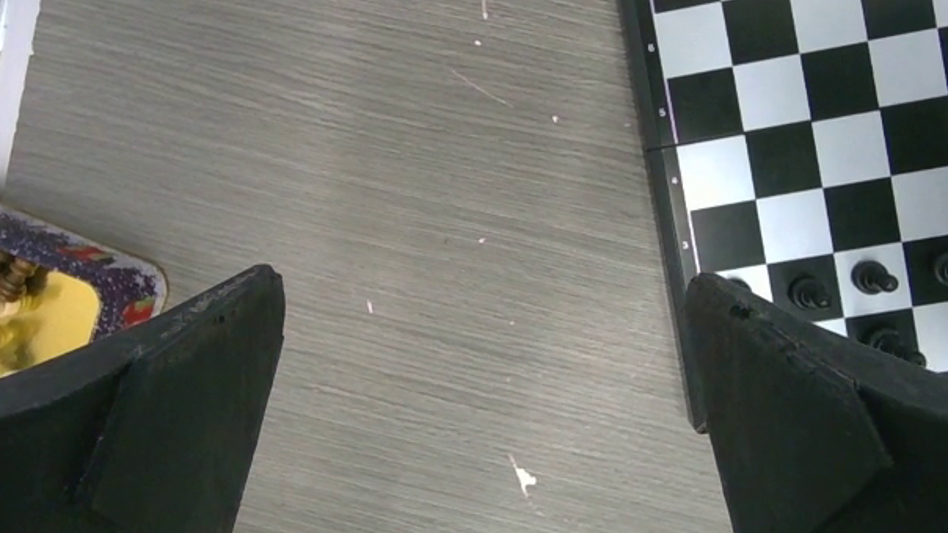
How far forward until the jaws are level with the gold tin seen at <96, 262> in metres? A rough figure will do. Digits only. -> 0.11
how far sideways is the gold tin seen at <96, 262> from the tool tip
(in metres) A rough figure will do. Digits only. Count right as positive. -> -0.20
